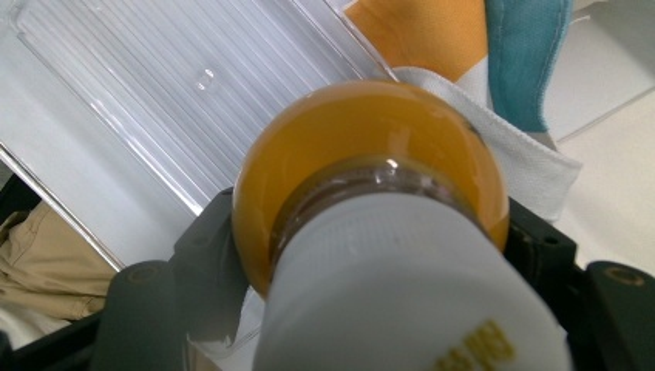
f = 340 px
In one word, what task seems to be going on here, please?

Grasping

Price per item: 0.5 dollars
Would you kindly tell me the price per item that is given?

0.5 dollars

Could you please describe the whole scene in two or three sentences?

A dark gripper is around a rounded container with amber contents and a large white cap bearing yellow lettering. Behind it are a clear ribbed plastic tray and a cloth with orange, teal and white areas, on a pale surface. Some tan fabric is visible at the left edge.

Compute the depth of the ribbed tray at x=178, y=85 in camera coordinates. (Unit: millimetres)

223 millimetres

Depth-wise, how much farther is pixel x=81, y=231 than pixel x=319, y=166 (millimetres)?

183 millimetres

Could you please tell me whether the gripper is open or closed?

Closed around an object

